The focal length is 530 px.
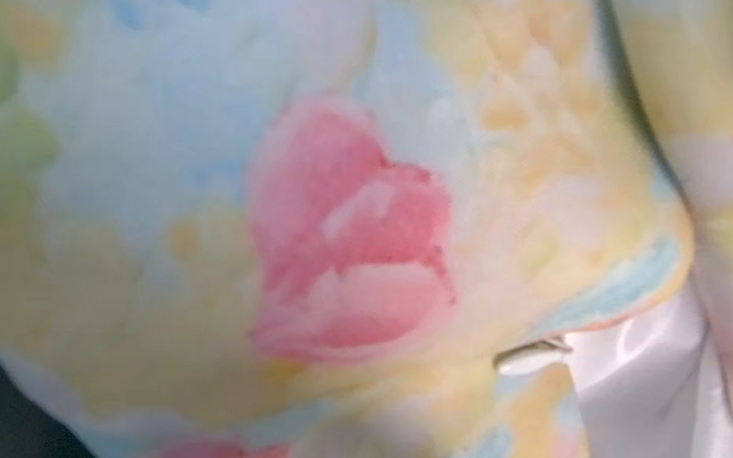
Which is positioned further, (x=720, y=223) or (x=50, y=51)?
(x=720, y=223)

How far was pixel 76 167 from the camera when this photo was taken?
0.056 metres

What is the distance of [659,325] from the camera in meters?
0.119

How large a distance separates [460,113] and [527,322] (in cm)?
3.9

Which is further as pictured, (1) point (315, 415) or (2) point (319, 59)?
(1) point (315, 415)

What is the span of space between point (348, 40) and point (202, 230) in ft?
0.089

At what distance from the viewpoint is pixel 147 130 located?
0.184 feet

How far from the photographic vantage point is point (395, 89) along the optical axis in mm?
63

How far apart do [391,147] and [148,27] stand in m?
0.030

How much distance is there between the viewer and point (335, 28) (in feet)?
0.190

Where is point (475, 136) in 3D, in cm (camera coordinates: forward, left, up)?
(7.0, -1.4, 1.1)

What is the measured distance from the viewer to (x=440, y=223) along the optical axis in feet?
0.241

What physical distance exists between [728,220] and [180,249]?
0.090 metres

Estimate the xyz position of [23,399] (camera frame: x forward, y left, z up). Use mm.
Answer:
(76, 51, -24)

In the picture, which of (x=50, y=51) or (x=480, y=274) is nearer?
(x=50, y=51)

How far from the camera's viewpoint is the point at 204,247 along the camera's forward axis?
64 mm

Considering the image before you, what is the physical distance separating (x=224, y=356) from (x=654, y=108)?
0.071 m

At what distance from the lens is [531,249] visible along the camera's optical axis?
0.081m

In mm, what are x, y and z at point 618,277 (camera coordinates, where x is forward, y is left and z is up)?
(91, -42, -8)

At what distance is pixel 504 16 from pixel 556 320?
50 millimetres

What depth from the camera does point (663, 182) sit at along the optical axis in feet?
0.290
